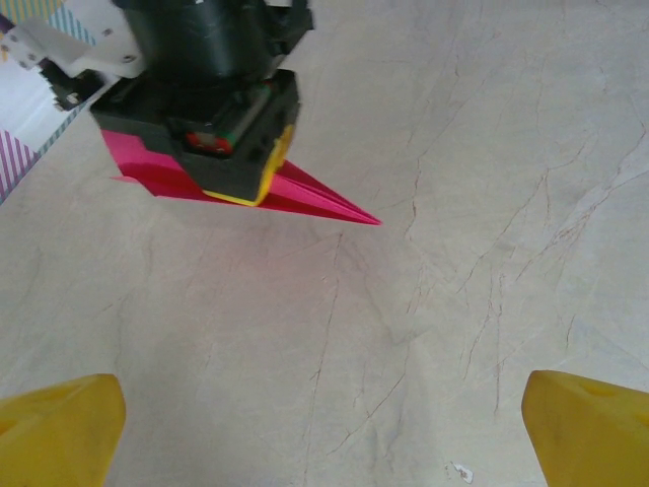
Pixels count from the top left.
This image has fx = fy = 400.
Out of pixel (273, 183) and pixel (183, 44), which one is the farther away?
pixel (273, 183)

closer to camera: pixel (545, 30) or pixel (107, 212)?
pixel (545, 30)

Pick the nearer of pixel (503, 155) and pixel (125, 186).
pixel (503, 155)

